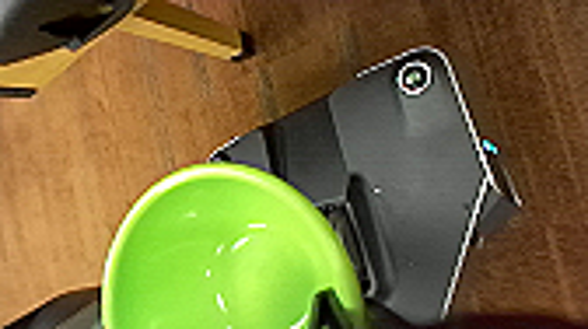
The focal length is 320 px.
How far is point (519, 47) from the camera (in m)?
0.686
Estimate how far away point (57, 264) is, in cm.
222.6
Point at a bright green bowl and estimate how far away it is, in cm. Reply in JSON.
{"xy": [222, 257], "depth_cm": 16.8}
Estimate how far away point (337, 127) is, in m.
0.622
